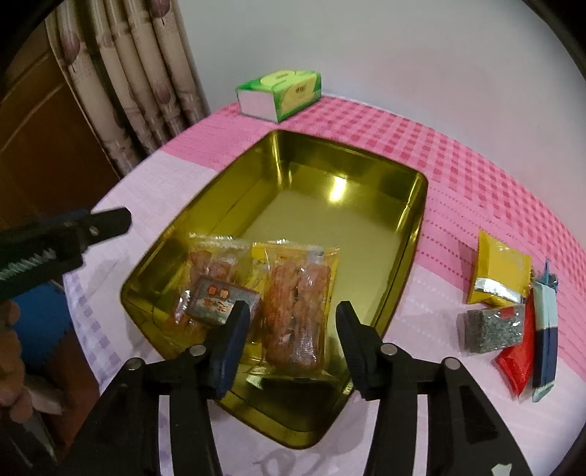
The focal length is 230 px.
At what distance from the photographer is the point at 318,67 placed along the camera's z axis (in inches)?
13.98

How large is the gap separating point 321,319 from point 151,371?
0.315 ft

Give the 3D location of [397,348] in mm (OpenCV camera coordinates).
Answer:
(41, 38, 73)

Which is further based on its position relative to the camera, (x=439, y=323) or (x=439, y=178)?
(x=439, y=178)

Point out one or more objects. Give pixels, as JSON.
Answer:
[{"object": "gold tin", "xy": [414, 233]}]

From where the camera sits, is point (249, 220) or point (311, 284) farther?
point (249, 220)

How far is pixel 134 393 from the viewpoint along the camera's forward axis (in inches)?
1.84

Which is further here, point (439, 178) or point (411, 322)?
point (439, 178)

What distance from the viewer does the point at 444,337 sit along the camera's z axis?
14.4 centimetres

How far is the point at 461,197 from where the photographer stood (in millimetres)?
218

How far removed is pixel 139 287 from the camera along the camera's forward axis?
15.4 centimetres

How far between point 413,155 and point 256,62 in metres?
0.464

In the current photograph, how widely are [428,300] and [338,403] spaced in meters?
0.119

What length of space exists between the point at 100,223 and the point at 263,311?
0.116 m

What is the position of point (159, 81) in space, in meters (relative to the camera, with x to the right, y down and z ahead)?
(-0.437, -0.554, 0.490)

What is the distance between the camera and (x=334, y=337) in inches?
6.16

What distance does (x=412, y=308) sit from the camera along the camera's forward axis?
0.528ft

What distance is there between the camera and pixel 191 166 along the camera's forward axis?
11.29 inches
